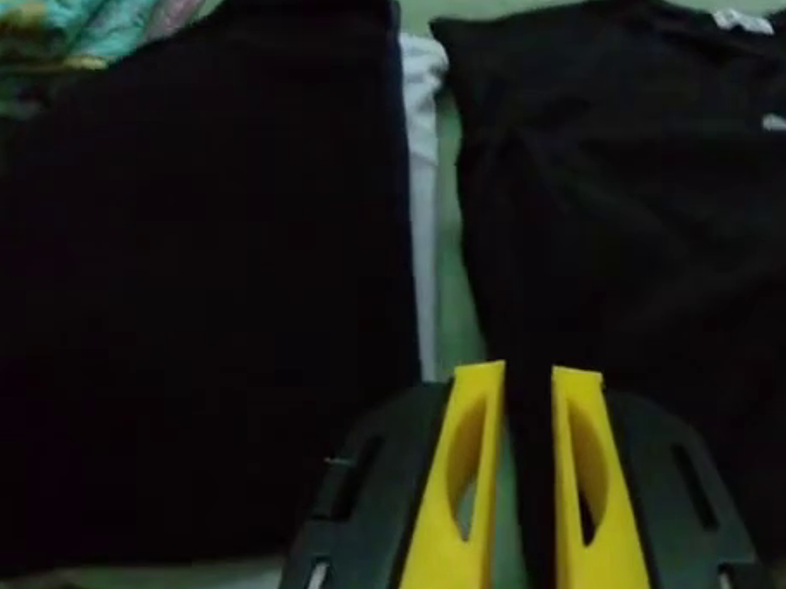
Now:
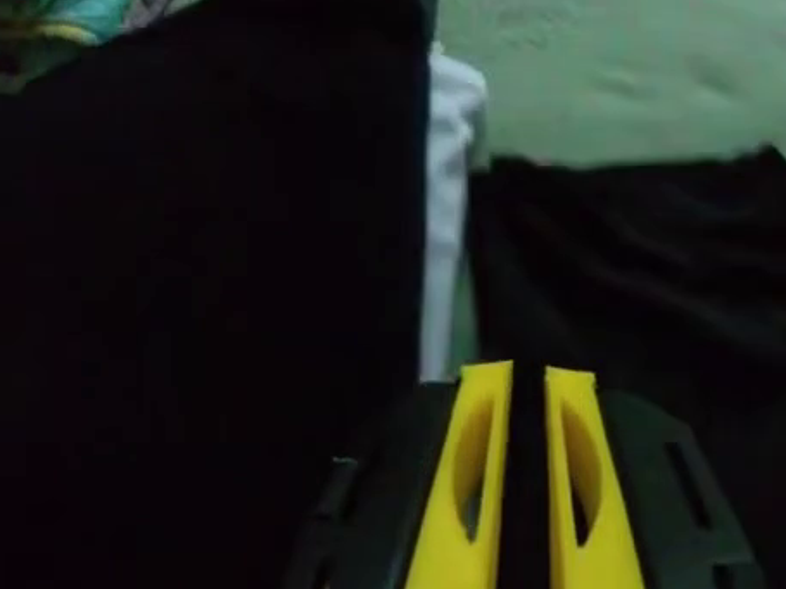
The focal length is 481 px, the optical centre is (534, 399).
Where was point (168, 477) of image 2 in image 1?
[218, 287]
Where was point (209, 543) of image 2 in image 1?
[250, 341]
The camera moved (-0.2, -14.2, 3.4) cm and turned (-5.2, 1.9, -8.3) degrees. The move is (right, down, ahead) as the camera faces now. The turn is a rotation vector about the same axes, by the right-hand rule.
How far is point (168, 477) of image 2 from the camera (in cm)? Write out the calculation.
In image 1: (218, 287)
Lens distortion: too large to triangulate
Depth by eye: about 18.1 cm
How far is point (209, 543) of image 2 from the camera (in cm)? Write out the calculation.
In image 1: (250, 341)
Lens distortion: too large to triangulate
Depth by eye: about 19.1 cm
